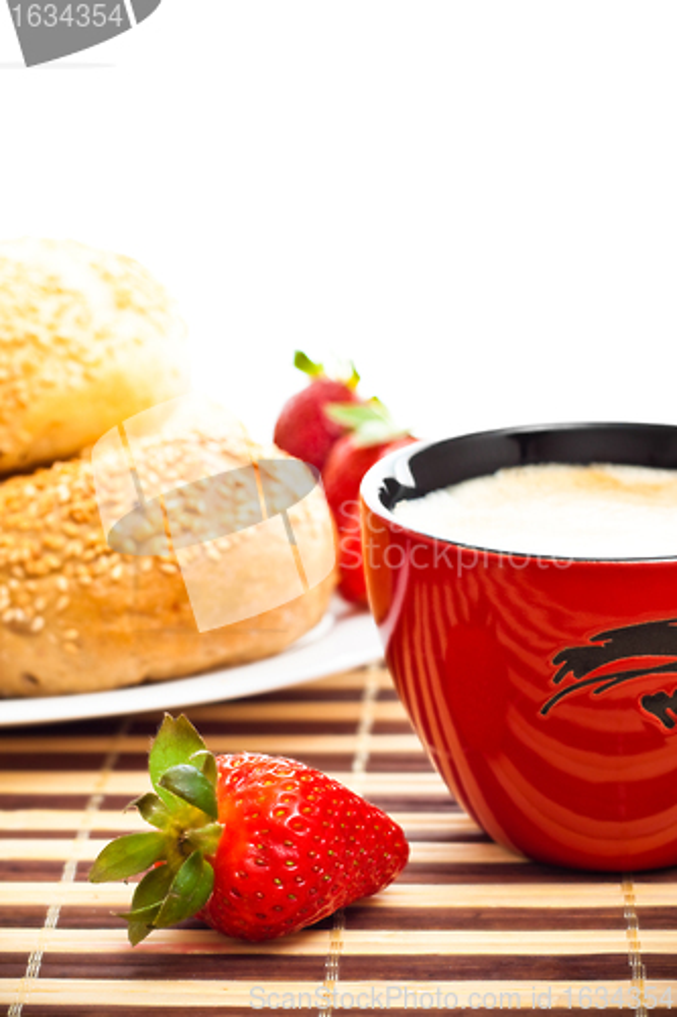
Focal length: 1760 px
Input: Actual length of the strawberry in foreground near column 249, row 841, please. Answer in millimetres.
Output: 50 mm
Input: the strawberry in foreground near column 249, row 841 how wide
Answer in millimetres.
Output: 31 mm
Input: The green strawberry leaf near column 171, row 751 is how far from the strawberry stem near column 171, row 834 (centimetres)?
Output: 1.4 cm
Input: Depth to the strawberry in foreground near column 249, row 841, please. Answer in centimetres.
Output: 30.1 cm
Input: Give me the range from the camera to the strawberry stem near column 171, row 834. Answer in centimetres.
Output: 30.1 cm
